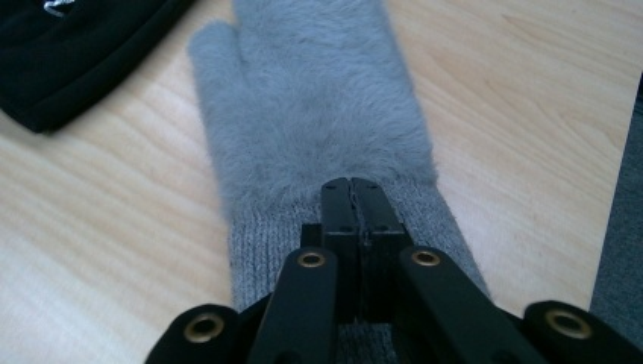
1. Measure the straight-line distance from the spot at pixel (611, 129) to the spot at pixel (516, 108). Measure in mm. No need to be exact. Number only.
49
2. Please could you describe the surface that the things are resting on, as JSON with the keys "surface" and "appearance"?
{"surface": "table", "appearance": "light wood grain"}
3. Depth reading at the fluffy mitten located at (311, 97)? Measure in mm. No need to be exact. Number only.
157
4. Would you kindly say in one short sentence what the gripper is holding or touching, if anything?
The gripper's jaws are over the knitted cuff of a fluffy mitten, but they don't clearly grip anything.
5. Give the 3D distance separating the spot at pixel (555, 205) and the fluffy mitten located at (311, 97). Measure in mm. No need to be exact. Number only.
123
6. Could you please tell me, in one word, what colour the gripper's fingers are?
Black
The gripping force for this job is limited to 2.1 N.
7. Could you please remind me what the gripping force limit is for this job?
2.1 N
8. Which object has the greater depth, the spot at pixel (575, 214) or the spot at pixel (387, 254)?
spot at pixel (575, 214)
